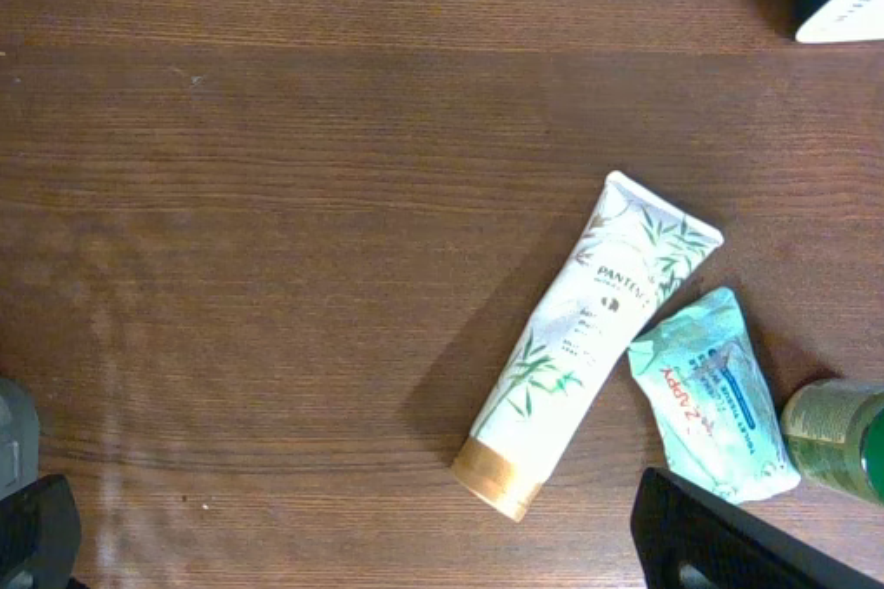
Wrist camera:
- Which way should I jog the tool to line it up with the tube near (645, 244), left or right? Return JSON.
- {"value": "right"}
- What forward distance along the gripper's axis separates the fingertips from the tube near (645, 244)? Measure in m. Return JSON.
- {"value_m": 0.241}
